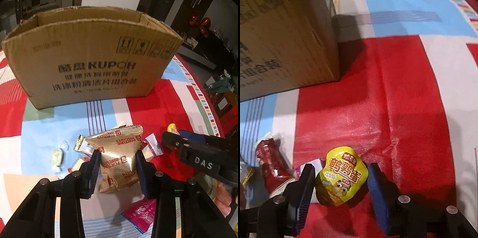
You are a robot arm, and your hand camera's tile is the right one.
distant one of the yellow snack pouch at pixel (x=342, y=180), the tablecloth at pixel (x=406, y=104) - The tablecloth.
farther one between the spot at pixel (x=452, y=20) and the dark red packet at pixel (x=272, y=166) - The spot at pixel (x=452, y=20).
nearer to lens (the spot at pixel (x=433, y=7) / the spot at pixel (x=425, y=53)) - The spot at pixel (x=425, y=53).
dist the dark red packet at pixel (x=272, y=166) to the yellow snack pouch at pixel (x=342, y=180) - 7.4 cm.
closer to camera (the spot at pixel (x=304, y=149) vs the spot at pixel (x=252, y=98)) - The spot at pixel (x=304, y=149).
closest to lens, the spot at pixel (x=361, y=5) or the spot at pixel (x=465, y=166) - The spot at pixel (x=465, y=166).
